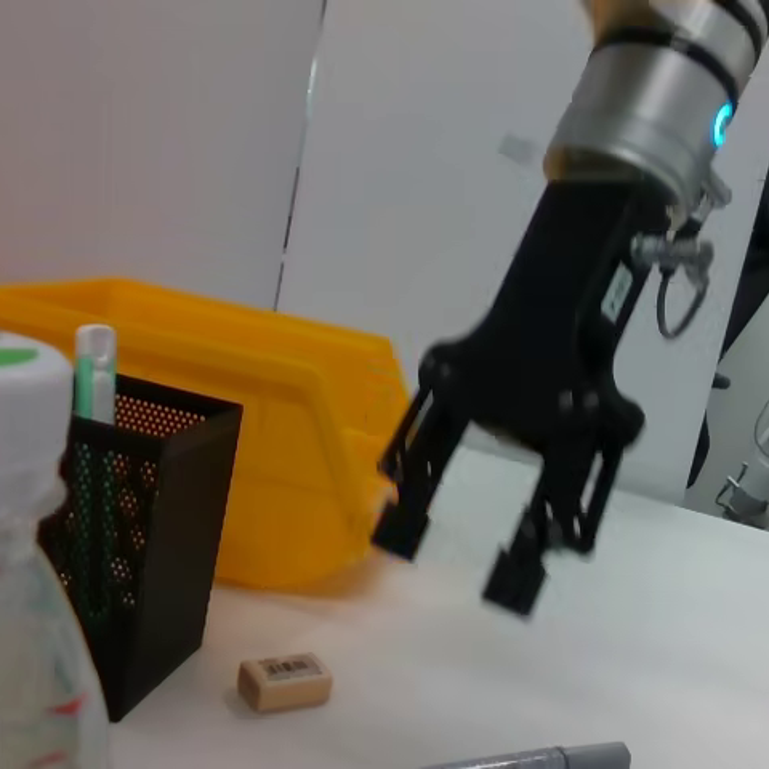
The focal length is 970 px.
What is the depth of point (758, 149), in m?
0.77
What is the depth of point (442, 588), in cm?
53.7
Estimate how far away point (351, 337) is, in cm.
57.8
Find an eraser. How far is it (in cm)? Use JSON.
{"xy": [285, 680], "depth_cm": 38.6}
